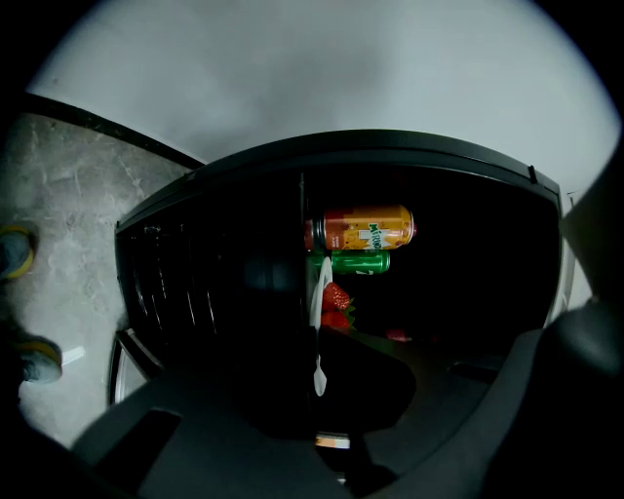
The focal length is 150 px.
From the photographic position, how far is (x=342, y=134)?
0.288ft

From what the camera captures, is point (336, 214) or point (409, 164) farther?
point (336, 214)

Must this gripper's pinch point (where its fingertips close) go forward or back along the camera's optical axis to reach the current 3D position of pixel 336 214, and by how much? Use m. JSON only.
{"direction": "forward", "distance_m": 0.058}

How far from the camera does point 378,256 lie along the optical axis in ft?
0.820

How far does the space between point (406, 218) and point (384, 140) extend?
99 mm

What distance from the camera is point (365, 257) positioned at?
25.4 centimetres

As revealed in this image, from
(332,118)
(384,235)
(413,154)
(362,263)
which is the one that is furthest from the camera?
(332,118)

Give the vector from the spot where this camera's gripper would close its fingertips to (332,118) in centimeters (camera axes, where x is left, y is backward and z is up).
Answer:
(-5.5, -26.5, 47.7)

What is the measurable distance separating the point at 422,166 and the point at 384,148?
0.032m

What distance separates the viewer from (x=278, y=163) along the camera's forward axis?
96 millimetres

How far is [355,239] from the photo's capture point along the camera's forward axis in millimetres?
170

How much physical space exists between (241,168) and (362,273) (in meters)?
0.245

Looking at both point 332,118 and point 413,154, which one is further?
point 332,118

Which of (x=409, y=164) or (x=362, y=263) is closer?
(x=409, y=164)

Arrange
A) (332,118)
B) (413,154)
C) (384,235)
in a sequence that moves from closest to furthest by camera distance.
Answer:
(413,154), (384,235), (332,118)

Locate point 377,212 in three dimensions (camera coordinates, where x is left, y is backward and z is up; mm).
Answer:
(-74, -159, 43)

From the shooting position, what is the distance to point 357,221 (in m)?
0.163

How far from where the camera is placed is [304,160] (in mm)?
94

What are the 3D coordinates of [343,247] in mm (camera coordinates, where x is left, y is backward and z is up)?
(-38, -181, 4)

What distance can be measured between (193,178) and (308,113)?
45.9 centimetres

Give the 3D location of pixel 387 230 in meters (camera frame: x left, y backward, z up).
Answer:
(-0.086, -0.159, 0.023)

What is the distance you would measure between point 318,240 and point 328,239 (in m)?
0.012

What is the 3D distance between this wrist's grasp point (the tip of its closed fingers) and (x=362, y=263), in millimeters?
169

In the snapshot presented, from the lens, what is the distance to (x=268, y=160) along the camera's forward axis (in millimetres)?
97

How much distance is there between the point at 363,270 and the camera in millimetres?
260

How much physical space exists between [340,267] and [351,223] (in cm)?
12.0
